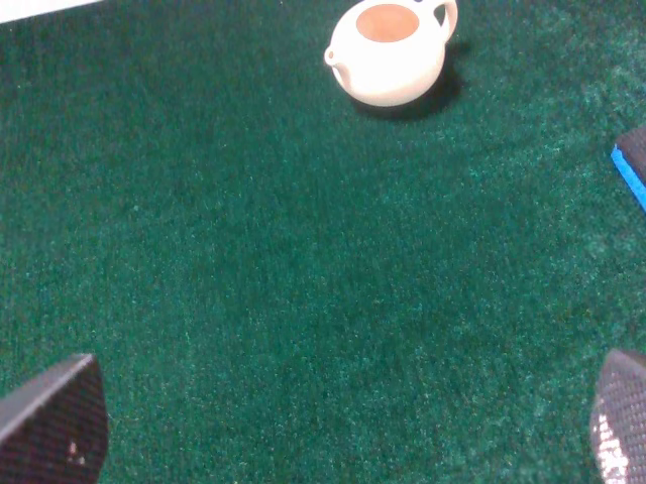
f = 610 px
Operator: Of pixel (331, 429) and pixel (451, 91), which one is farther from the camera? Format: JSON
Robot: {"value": "pixel (451, 91)"}
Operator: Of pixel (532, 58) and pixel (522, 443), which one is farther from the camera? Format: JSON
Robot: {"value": "pixel (532, 58)"}
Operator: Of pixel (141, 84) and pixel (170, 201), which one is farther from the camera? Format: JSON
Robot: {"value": "pixel (141, 84)"}
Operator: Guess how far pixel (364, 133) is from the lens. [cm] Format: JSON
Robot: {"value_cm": 48.4}
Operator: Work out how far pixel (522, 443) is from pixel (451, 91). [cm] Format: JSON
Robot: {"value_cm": 27.8}
